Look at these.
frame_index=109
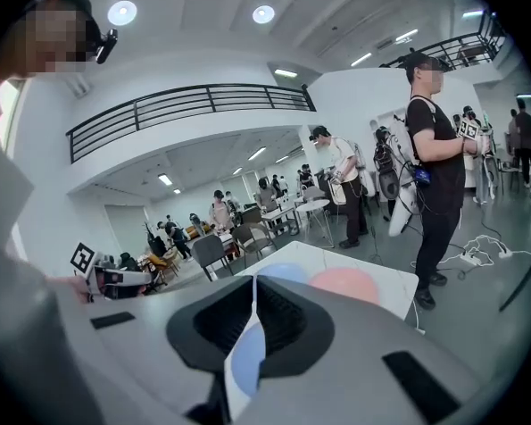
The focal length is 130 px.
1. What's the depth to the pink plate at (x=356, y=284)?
Approximately 0.41 metres.
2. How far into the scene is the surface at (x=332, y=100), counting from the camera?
Approximately 2.91 metres.
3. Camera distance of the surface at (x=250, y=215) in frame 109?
Maybe 4.92 metres.
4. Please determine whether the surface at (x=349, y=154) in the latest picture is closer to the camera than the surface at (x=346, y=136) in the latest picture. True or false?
True
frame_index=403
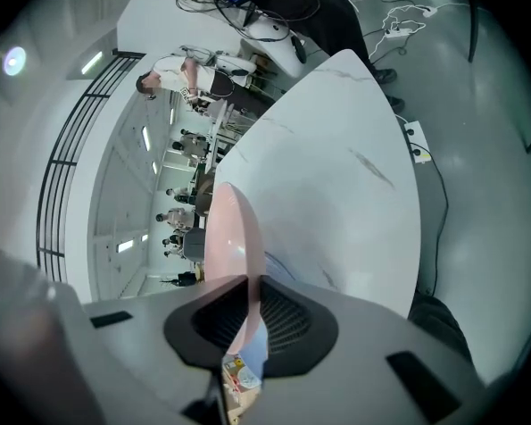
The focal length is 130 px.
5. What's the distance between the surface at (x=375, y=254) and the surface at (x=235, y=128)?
About 2.99 metres.
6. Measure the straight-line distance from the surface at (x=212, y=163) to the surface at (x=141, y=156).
Somewhere around 3.50 metres.
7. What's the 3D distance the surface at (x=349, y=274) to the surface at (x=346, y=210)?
My estimate is 0.07 metres.
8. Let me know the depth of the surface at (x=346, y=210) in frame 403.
Maybe 0.15 metres.
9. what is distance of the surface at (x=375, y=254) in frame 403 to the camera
The surface at (x=375, y=254) in frame 403 sits about 0.11 metres away.
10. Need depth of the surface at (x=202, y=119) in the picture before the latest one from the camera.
2.04 metres from the camera.
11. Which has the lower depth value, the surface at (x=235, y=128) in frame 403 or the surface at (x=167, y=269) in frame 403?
The surface at (x=235, y=128) in frame 403 is the nearer one.
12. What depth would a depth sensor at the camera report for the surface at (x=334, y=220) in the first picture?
Estimated at 2.74 metres.
